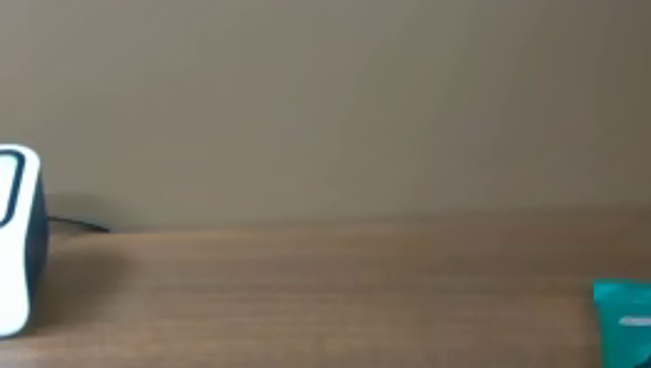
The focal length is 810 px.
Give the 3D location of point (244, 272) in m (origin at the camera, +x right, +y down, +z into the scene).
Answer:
(-0.057, 0.062, 0.561)

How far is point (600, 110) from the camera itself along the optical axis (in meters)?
0.621

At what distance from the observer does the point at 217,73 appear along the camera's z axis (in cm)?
58.6

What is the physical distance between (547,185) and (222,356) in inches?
12.13

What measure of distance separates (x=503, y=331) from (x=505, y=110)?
195 mm

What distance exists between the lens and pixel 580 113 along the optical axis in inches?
24.44

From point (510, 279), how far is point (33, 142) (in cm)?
35.8

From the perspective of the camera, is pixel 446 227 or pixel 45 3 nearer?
pixel 45 3

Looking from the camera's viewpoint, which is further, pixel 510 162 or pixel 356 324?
pixel 510 162

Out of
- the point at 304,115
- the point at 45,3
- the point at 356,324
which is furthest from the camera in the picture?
the point at 304,115

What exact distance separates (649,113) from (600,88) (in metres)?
0.045

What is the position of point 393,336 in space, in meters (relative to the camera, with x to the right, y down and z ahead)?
(0.040, 0.091, 0.479)

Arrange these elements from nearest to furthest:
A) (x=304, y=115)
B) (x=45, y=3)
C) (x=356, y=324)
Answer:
(x=356, y=324), (x=45, y=3), (x=304, y=115)

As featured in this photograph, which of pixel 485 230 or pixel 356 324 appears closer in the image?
pixel 356 324

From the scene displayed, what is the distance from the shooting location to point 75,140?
596 mm

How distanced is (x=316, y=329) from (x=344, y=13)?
0.227m

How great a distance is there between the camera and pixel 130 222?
24.55 inches

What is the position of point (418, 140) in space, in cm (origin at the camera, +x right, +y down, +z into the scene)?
(6.9, -3.2, 61.8)

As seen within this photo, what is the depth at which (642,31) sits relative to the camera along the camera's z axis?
1.974 ft

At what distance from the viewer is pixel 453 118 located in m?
0.614

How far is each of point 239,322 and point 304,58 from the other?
20.1cm

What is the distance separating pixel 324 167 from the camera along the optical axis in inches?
24.40

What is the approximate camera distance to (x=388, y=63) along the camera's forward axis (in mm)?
595
